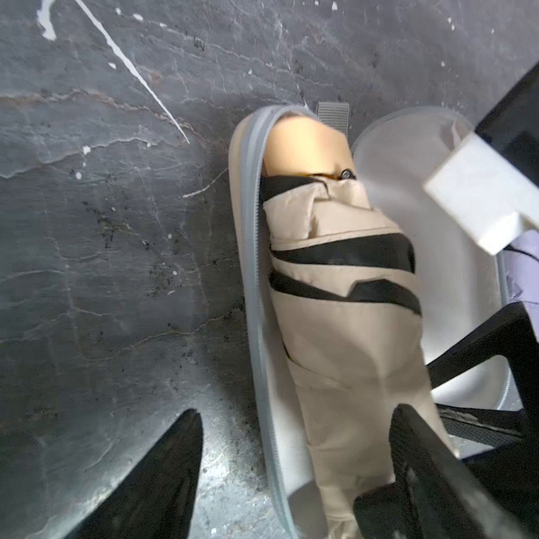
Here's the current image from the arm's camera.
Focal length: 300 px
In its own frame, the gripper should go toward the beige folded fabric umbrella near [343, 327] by 1.6 cm right and 2.0 cm up.
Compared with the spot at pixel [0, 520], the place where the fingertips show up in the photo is higher.
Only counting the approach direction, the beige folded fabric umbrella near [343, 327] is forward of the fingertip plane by 2.2 cm.
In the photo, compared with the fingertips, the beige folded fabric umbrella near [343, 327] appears higher.
